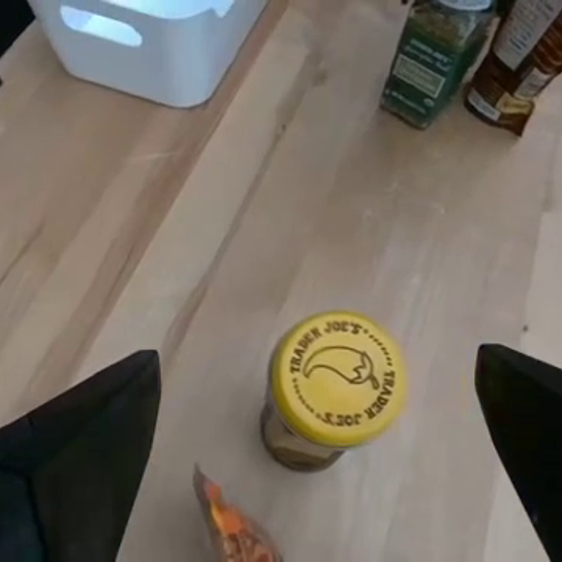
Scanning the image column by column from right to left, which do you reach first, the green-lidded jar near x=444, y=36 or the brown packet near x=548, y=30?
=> the brown packet
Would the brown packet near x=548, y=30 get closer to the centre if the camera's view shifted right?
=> yes
